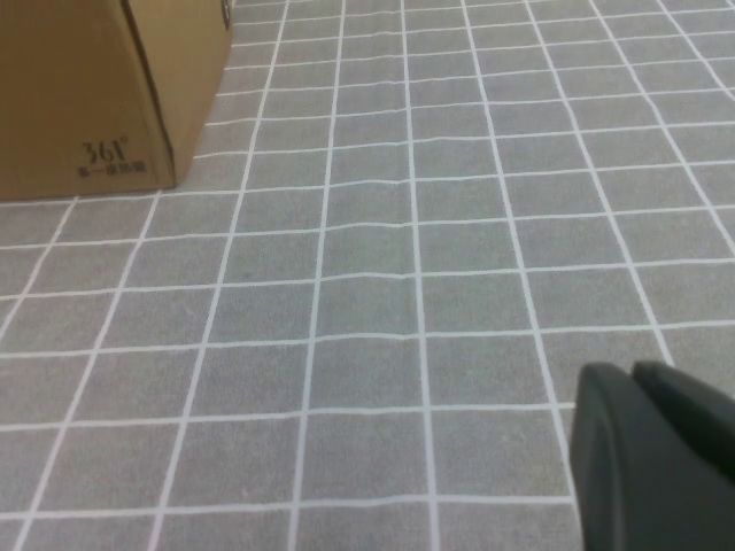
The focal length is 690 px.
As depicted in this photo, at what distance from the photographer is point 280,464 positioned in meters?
0.256

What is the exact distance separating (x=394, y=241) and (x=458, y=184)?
59mm

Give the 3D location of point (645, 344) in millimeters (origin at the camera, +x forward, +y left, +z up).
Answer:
(285, -118, -25)

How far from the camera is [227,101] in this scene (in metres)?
0.468

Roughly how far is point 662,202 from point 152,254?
260mm

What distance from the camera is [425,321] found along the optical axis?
11.96 inches

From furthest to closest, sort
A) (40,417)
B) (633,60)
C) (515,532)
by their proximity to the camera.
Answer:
(633,60)
(40,417)
(515,532)

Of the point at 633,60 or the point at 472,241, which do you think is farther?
the point at 633,60

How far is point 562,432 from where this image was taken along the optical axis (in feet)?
0.846

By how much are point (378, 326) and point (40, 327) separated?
0.156m

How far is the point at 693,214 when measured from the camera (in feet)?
1.129

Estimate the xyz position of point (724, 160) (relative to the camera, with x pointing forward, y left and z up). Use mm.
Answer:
(375, -197, 67)

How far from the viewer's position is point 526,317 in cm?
30.1

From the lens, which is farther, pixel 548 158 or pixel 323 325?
pixel 548 158

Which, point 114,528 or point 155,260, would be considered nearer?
point 114,528

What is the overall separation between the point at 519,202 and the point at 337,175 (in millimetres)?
103

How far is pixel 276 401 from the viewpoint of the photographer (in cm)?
27.8

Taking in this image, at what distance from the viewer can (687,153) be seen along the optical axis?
1.253ft

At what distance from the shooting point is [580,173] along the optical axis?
0.376 metres

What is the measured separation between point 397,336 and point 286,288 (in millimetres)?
62

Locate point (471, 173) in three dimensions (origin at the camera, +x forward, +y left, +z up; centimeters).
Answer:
(38.3, -6.3, 6.1)

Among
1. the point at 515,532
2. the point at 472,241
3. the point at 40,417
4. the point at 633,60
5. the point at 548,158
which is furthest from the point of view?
the point at 633,60

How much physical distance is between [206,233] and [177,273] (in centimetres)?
3.2
